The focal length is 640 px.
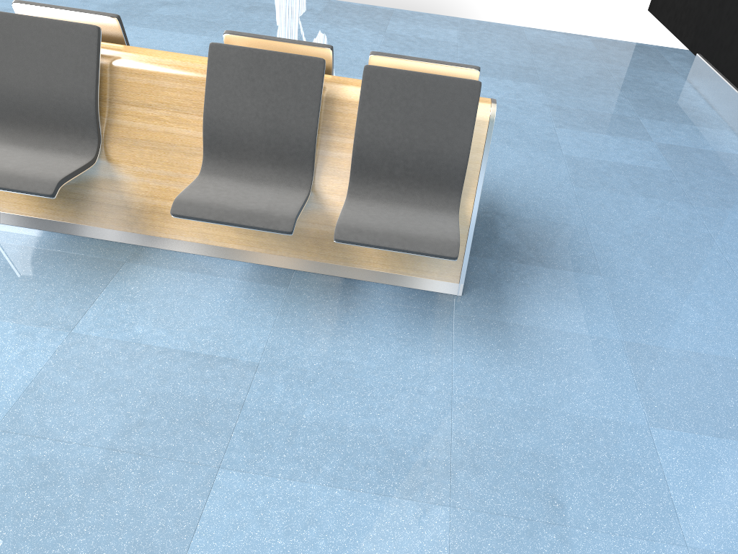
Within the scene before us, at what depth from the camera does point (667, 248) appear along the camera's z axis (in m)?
3.47

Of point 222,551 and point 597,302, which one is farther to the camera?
point 597,302

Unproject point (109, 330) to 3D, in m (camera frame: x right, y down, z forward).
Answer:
(-1.01, 0.21, 2.49)

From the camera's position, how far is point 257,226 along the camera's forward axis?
2.50m

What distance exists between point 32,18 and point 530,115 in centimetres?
348

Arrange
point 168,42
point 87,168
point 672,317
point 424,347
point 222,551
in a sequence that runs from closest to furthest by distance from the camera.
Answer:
1. point 222,551
2. point 424,347
3. point 87,168
4. point 672,317
5. point 168,42

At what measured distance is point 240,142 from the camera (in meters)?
2.76

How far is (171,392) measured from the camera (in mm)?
2262

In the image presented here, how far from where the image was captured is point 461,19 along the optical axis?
7.24 m

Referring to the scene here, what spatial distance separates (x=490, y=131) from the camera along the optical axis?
272 centimetres

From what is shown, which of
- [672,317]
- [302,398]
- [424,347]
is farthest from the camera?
[672,317]

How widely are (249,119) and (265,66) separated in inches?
9.0

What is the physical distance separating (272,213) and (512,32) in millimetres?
5416

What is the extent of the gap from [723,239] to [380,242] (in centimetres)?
227

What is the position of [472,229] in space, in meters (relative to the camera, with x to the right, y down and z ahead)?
(0.46, -0.21, 2.83)

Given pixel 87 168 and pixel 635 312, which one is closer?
pixel 87 168

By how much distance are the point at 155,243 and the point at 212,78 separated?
80 centimetres

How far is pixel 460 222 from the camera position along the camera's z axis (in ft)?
9.29

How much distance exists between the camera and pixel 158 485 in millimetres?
1953

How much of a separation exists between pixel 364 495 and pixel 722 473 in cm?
127

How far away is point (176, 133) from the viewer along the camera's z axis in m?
2.83

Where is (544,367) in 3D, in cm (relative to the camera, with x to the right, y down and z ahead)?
(71, 36, 258)

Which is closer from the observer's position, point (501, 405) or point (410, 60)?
point (501, 405)
